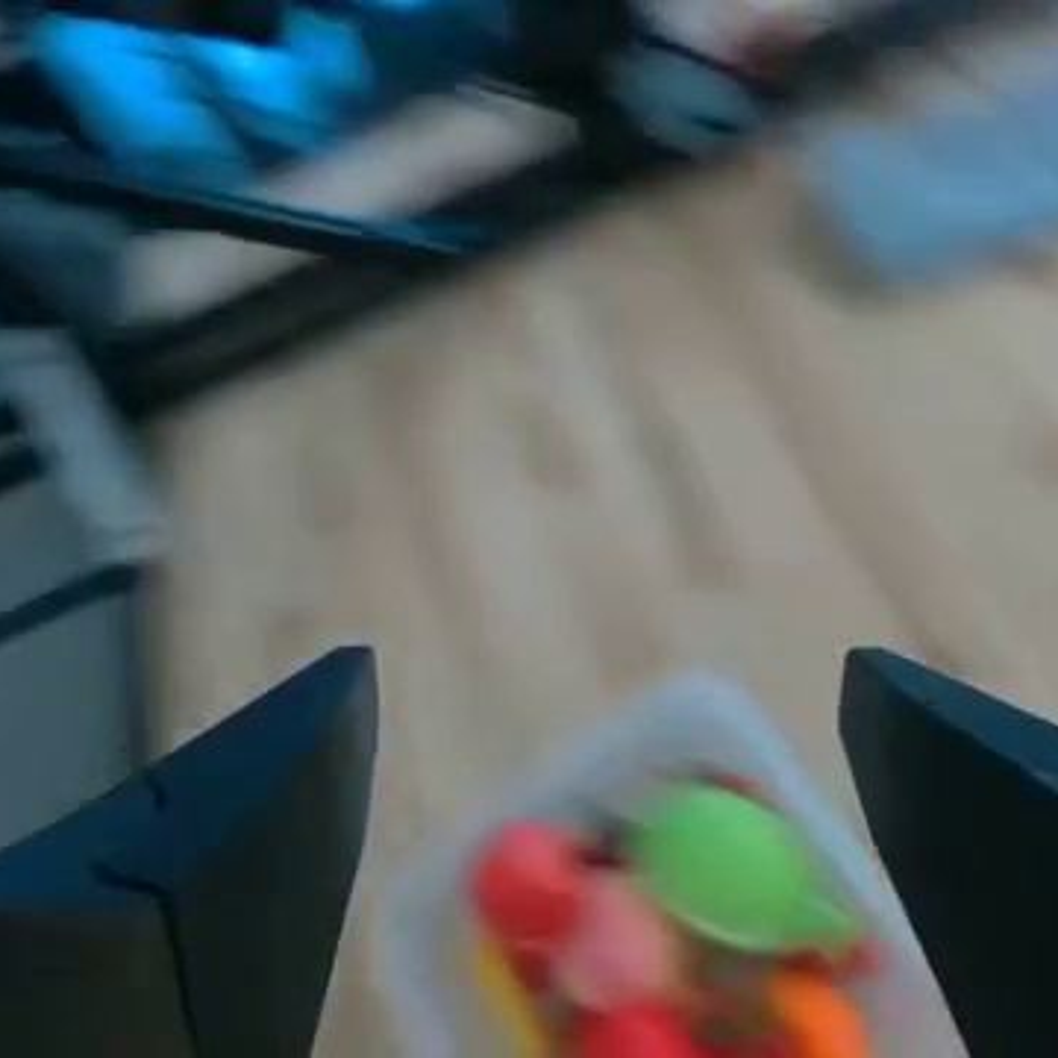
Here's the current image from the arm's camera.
<question>How far away from the viewer does the glossy red fruit at (527, 871) sit?</question>
<answer>About 360 millimetres</answer>
<question>How wide is the glossy red fruit at (527, 871) from the gripper's point of view?</question>
<answer>About 44 millimetres</answer>
